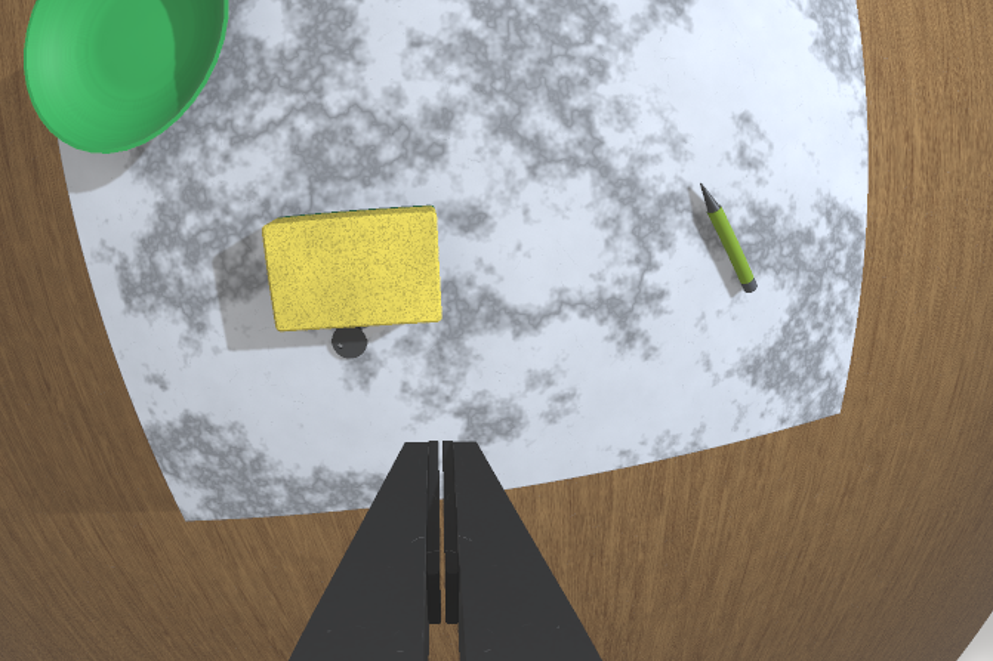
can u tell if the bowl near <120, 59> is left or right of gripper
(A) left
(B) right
A
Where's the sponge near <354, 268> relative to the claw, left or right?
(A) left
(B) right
A
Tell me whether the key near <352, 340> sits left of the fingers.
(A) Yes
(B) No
A
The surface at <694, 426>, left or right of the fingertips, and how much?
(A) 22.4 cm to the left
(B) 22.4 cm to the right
B
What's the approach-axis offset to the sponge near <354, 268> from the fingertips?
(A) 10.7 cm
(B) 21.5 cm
B
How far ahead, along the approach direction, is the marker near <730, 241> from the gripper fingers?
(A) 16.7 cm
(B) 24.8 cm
B
